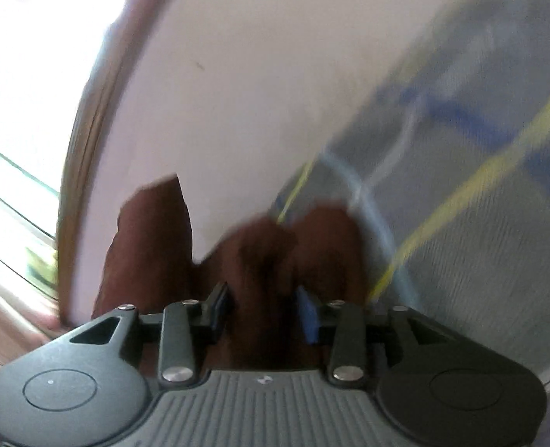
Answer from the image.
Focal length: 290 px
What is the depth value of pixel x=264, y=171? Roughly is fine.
397 mm
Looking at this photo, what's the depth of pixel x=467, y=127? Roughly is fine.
151 mm
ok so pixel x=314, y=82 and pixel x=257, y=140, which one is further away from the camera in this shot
pixel x=257, y=140
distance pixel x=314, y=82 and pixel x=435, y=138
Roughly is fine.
187 mm
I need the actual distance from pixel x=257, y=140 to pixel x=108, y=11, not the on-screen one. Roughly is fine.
368 mm
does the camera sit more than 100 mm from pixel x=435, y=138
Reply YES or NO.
YES
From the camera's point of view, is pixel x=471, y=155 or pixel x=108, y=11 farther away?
pixel x=108, y=11
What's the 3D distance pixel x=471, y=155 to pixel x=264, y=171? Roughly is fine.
291 mm
